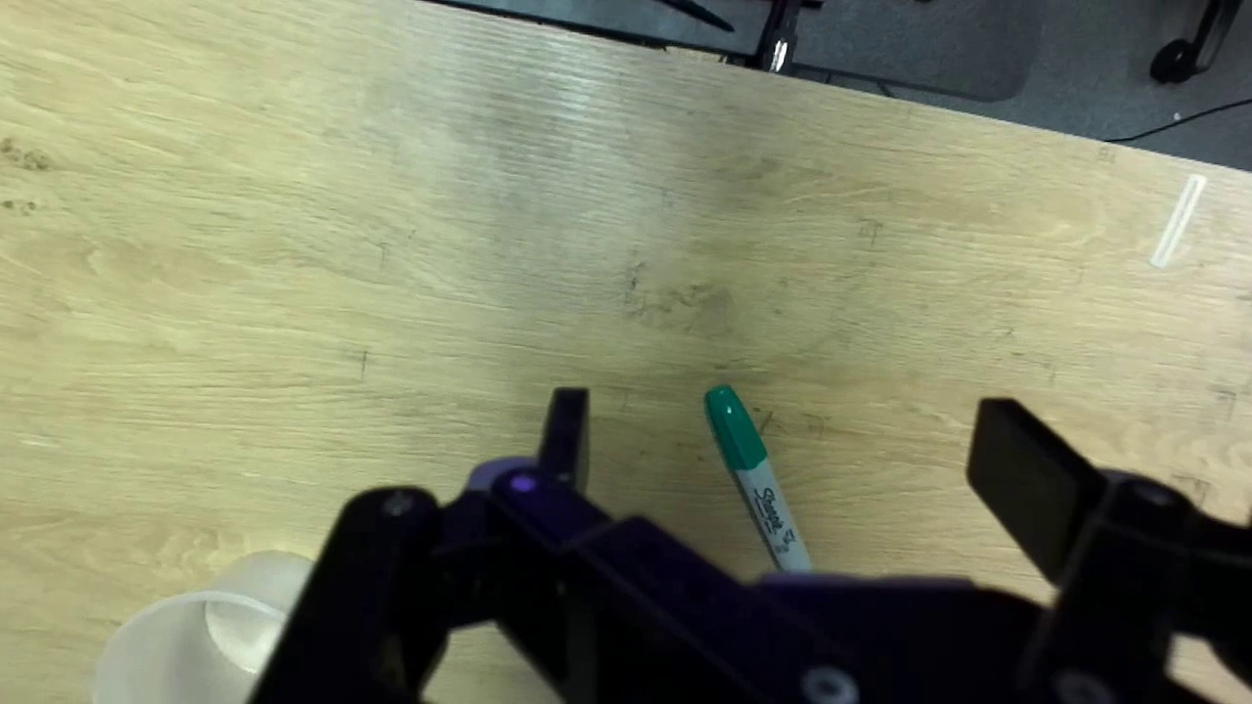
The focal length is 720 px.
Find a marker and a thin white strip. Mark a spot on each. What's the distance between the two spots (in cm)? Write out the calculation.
Marker: at (763, 488), depth ≈ 42.9 cm
Thin white strip: at (1178, 220), depth ≈ 43.6 cm
Gap in the image plane ≈ 30.0 cm
Depth gap = 43.6 - 42.9 = 0.7 cm
Total distance = √(gap in the image plane² + depth gap²) = √(30.0² + 0.7²) = 30.0 cm
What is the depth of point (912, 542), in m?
0.466
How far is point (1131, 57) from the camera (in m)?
1.313
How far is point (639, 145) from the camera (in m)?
0.404
